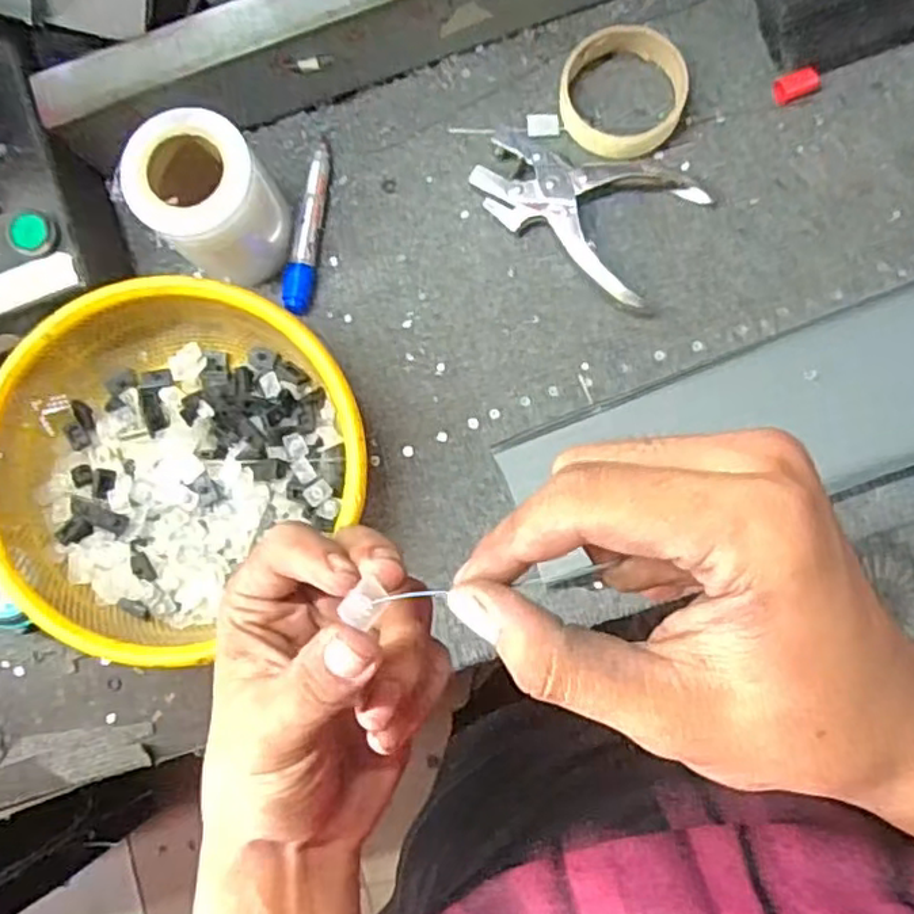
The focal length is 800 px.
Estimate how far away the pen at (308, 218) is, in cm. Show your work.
Opposite edges: (322, 140), (293, 313)
Actual size across the line of sight ≈ 12.5 cm
Size in pixels = √((322 − 293)² + (313 − 140)²) = 175 px
Distance from the camera = focal length × actual size / size in pixels = 800 × 12.5 / 175 = 57.1 cm
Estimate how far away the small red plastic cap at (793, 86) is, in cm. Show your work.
Opposite edges: (772, 95), (820, 75)
Actual size across the line of sight ≈ 3.6 cm
Size in pixels = √((820 − 772)² + (95 − 75)²) = 52 px
Distance from the camera = focal length × actual size / size in pixels = 800 × 3.6 / 52 = 55.4 cm
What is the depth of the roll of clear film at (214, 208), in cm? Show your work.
Opposite edges: (140, 126), (282, 268)
Actual size across the line of sight ≈ 13.2 cm
Size in pixels = √((282 − 140)² + (268 − 126)²) = 201 px
Distance from the camera = focal length × actual size / size in pixels = 800 × 13.2 / 201 = 52.5 cm
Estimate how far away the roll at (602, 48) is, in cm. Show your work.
Opposite edges: (623, 24), (623, 160)
Actual size across the line of sight ≈ 9.4 cm
Size in pixels = 160 − 24 = 136 px
Distance from the camera = focal length × actual size / size in pixels = 800 × 9.4 / 136 = 55.3 cm
